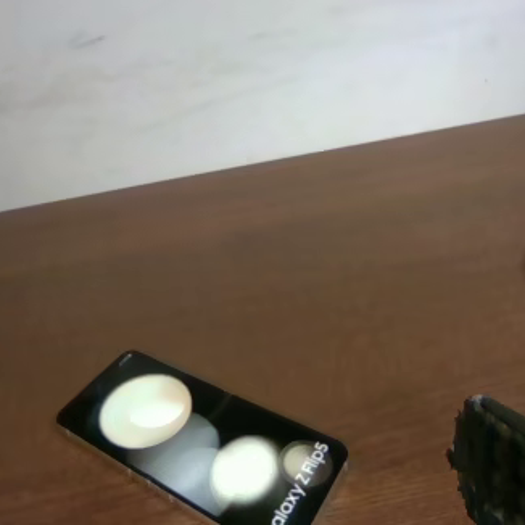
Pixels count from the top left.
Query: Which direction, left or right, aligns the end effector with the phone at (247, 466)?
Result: Right.
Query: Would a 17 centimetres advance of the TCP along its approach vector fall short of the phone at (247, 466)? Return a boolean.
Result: False
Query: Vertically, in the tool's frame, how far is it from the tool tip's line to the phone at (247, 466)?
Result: Down 15.9 centimetres.
